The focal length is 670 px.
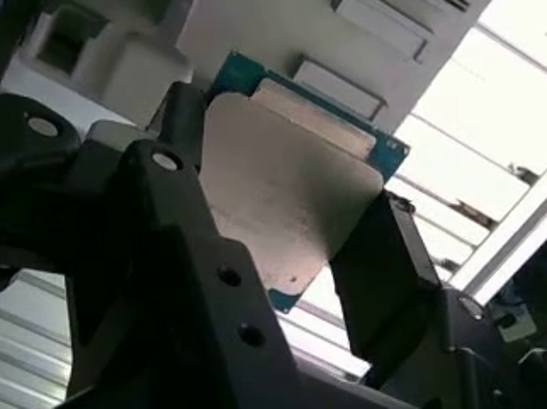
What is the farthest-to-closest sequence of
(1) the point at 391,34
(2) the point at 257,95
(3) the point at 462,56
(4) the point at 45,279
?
(4) the point at 45,279 → (3) the point at 462,56 → (1) the point at 391,34 → (2) the point at 257,95

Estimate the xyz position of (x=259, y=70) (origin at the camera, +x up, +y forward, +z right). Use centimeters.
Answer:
(2.7, 13.7, -0.3)

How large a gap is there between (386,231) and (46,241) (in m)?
0.071

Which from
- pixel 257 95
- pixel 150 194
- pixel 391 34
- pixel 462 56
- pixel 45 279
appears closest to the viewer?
pixel 150 194

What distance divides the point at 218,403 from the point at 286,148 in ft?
0.269

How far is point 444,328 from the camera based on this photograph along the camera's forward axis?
0.111 metres

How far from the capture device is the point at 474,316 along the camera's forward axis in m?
0.118

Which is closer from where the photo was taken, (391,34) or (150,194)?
(150,194)

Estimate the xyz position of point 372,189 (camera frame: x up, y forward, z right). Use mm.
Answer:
(3, 148, 22)

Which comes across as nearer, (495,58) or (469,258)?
(495,58)

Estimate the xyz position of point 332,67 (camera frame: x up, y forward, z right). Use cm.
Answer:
(7.9, 38.8, 3.3)

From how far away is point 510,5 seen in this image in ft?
1.260

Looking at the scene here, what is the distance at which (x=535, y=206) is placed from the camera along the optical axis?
446mm

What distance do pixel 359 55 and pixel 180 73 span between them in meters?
0.163

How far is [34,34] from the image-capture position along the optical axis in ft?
1.105

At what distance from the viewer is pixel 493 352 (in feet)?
0.358

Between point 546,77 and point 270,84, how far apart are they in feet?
1.043

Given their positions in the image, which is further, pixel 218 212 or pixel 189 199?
pixel 218 212

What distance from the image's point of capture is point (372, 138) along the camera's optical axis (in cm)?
14.5

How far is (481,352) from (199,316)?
0.053m

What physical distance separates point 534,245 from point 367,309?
1.181 feet

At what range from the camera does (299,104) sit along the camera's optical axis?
0.140m

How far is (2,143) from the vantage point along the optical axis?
0.307 feet
